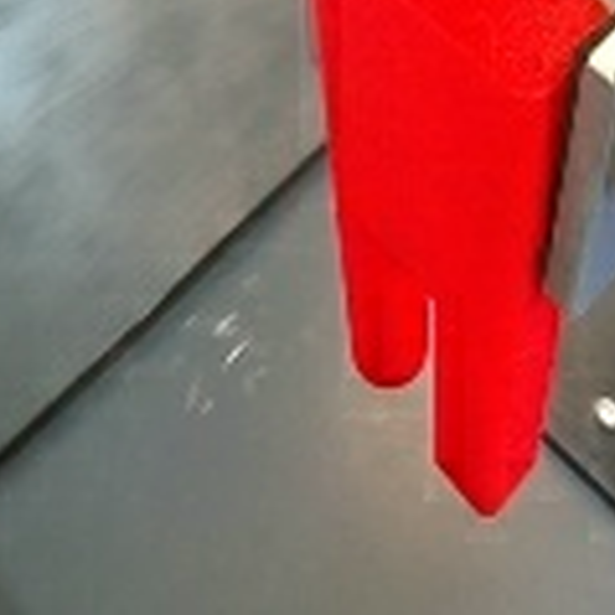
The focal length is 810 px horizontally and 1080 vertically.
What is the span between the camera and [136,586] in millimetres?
358

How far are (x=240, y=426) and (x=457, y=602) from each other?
0.390 ft

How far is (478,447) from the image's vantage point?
167 mm

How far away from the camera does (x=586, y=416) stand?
35.8 centimetres

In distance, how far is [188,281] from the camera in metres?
0.428

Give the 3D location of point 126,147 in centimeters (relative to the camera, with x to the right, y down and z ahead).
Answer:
(-8.8, -5.9, 41.1)

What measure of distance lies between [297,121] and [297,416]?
5.13 inches

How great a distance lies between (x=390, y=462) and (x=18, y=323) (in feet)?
0.583

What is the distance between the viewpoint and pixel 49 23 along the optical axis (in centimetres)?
40.0

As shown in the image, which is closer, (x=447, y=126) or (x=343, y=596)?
(x=447, y=126)

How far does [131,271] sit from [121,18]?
94mm

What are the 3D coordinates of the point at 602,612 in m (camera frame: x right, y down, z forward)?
(0.122, 0.095, 0.323)

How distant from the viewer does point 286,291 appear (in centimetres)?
42.1

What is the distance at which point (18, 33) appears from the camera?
1.294 feet

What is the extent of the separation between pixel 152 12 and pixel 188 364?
13.4cm

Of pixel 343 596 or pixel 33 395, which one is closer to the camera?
pixel 343 596

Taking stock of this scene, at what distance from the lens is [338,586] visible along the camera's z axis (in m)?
0.345

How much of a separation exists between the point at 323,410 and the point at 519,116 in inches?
11.21

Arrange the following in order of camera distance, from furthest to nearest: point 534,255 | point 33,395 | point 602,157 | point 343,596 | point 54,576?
point 33,395 > point 54,576 > point 343,596 > point 534,255 > point 602,157

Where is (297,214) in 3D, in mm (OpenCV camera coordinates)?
(-4, -38, 445)

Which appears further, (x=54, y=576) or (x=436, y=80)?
(x=54, y=576)

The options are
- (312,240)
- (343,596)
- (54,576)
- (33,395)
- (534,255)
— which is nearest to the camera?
(534,255)

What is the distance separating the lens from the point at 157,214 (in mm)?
416
